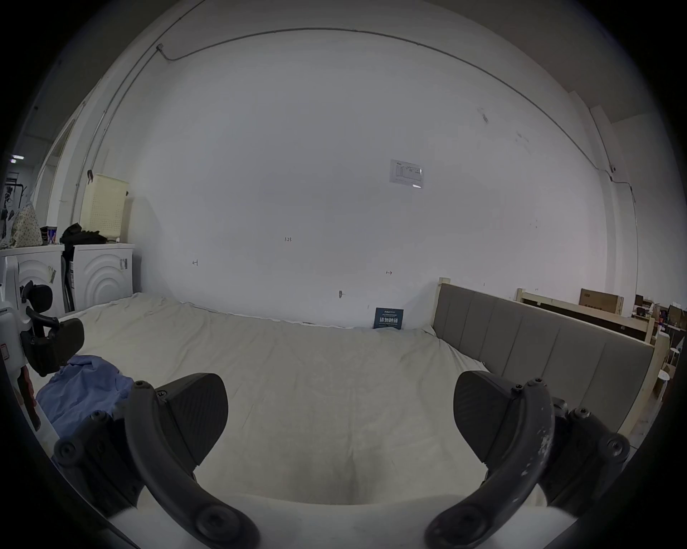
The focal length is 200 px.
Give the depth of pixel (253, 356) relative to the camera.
639mm.

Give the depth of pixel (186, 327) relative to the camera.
711mm.

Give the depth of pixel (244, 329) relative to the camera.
851mm.

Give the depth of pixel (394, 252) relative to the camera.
1176mm.

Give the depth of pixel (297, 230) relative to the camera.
1130mm.

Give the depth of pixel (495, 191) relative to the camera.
1174mm.

